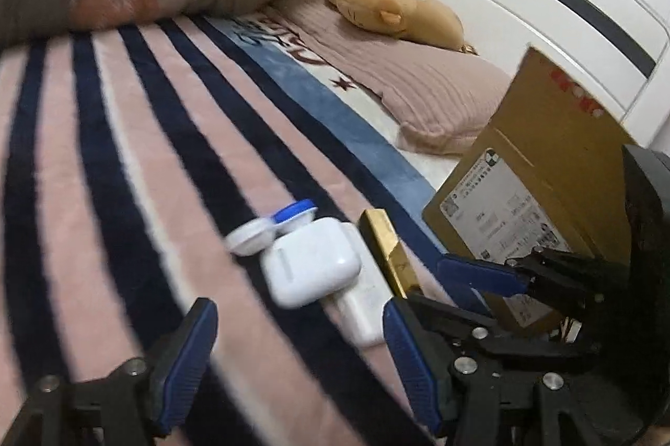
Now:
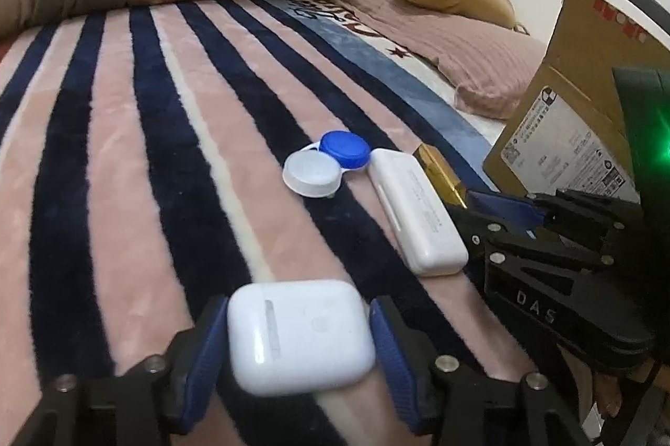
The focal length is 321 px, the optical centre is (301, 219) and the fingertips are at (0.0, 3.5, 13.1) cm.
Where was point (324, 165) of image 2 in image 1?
[269, 250]
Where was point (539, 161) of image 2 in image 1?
[477, 216]
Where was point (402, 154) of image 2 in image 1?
[346, 225]
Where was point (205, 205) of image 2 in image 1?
[158, 297]
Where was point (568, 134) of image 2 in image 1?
[507, 195]
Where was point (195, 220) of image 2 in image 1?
[150, 312]
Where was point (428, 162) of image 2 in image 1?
[376, 236]
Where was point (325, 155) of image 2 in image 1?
[270, 238]
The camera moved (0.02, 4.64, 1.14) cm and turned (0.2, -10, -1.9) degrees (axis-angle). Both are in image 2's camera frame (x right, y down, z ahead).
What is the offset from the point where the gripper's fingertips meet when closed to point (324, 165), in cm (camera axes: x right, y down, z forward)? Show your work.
Match in image 1: (269, 250)
Lens distortion: small
Without the rotation = (269, 250) rotated by (-0.2, 10, 1.9) degrees = (324, 251)
Shift in y = 251 - 165 = 86 px
Pixels from centre = 251 - 219 = 32 px
Depth = (focal length * move down - pixels from centre * move ahead) / shift = (321 * 4.64 - 32 * 1.14) / 86 = (1489.44 - 36.48) / 86 = 1452.96 / 86 = 16.9 cm
Right of the camera = (x - centre x) * depth / focal length = (324 - 301) * 16.9 / 321 = 1.2 cm
Down from the camera = (y - centre y) * depth / focal length = (165 - 219) * 16.9 / 321 = -2.8 cm
From the fingertips = (right, down, depth) - fingertips = (1.2, -2.8, 16.9) - (0.0, 3.5, 13.1) = (1.2, -6.3, 3.8) cm
Would closing now pinch that exact spot? no
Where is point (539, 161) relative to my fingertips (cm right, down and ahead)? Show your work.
Match in image 1: (477, 216)
Lens distortion: too large to triangulate
Depth by eye: about 18.2 cm
Right of the camera: about 17.2 cm
Down from the camera: about -4.2 cm
From the fingertips = (right, down, depth) - fingertips = (17.2, -4.2, 18.2) - (0.0, 3.5, 13.1) = (17.2, -7.7, 5.1) cm
Would closing now pinch that exact spot? no
